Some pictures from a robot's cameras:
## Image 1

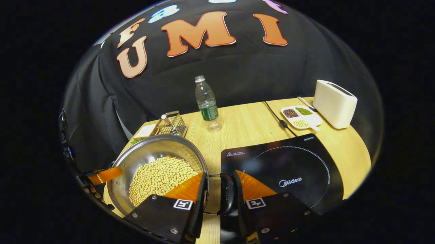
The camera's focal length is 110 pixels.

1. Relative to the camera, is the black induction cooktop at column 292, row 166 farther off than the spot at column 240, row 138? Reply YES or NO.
NO
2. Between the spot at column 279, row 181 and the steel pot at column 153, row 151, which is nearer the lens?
The spot at column 279, row 181
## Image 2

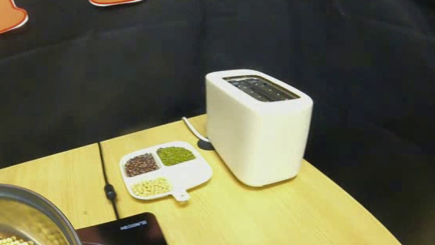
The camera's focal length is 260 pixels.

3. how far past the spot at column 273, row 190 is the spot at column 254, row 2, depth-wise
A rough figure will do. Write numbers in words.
Thirty-four centimetres
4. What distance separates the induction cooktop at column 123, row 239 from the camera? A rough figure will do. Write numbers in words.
Twenty-six centimetres
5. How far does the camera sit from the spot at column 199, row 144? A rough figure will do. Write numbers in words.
Fifty-six centimetres
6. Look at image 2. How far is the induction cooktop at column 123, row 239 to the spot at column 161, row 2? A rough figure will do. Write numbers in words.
Sixty-five centimetres
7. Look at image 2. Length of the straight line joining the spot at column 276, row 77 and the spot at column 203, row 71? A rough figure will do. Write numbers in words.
Thirty centimetres
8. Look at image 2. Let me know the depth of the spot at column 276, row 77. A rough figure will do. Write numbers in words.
Ninety-two centimetres
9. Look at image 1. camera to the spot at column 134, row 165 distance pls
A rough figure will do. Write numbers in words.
Twenty-one centimetres
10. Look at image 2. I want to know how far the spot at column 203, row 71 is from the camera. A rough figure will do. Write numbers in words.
Seventy-eight centimetres
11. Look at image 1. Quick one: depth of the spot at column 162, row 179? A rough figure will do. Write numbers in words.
Twenty centimetres
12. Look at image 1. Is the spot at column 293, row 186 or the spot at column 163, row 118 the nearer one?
The spot at column 293, row 186
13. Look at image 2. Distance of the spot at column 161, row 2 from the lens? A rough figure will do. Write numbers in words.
Sixty-two centimetres
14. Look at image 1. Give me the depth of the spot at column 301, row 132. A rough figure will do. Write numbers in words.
Thirty centimetres
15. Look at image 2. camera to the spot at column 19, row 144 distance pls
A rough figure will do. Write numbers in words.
Fifty-four centimetres
